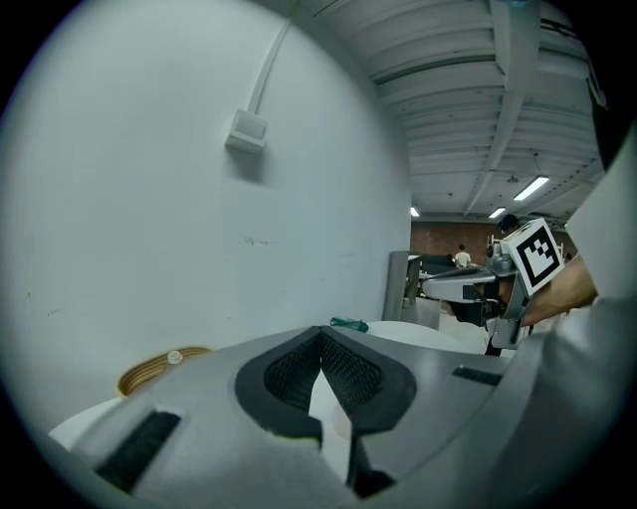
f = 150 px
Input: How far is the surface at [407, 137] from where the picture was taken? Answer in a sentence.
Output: Looking through the camera, the surface at [407, 137] is about 64.2 in away.
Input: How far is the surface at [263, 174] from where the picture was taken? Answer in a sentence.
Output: Looking through the camera, the surface at [263, 174] is about 14.0 in away.
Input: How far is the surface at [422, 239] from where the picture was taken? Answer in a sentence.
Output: Looking through the camera, the surface at [422, 239] is about 184.8 in away.
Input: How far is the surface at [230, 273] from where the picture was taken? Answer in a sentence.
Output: Looking through the camera, the surface at [230, 273] is about 12.8 in away.
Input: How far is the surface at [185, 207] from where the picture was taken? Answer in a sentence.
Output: Looking through the camera, the surface at [185, 207] is about 9.4 in away.
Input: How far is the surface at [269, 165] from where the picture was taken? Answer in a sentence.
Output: Looking through the camera, the surface at [269, 165] is about 14.3 in away.
